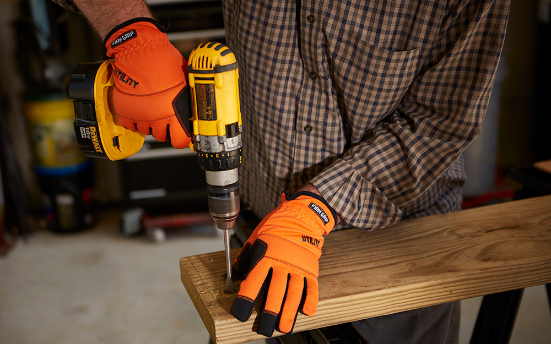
Query: Could you check if the glove cuff seen at 136,38 is closer to the camera than 2 m?
Result: yes
Query: Need depth of the shirt cuff seen at 355,197 from the camera. (in metres)
Result: 0.917 m
Query: Find the distance between the orange work glove seen at 284,262 and the glove cuff seen at 136,38. (in metres)
Result: 0.356 m
Query: Estimate depth: the drill bit seen at 228,262. (in metres)
Result: 0.828 m
Query: If you measured from the camera, would the cordless drill seen at 203,119 or the point at 395,93 be closer?
Result: the cordless drill seen at 203,119
Query: I'm trying to figure out if the point at 226,131 or the point at 308,29 is closer to the camera. Which?
Result: the point at 226,131
